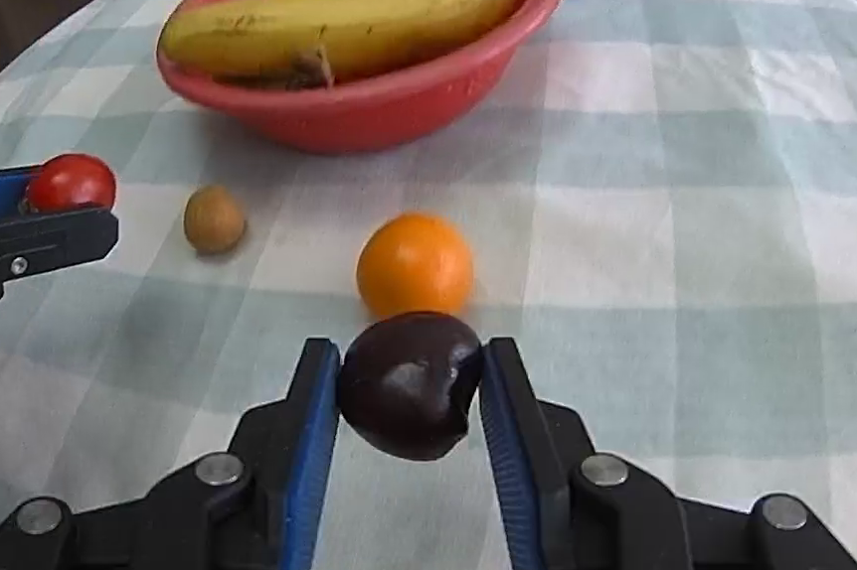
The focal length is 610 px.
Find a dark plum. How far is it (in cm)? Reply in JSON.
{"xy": [405, 382], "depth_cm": 10.6}
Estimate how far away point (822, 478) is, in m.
0.133
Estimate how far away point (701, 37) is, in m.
0.281
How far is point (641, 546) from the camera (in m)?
0.061
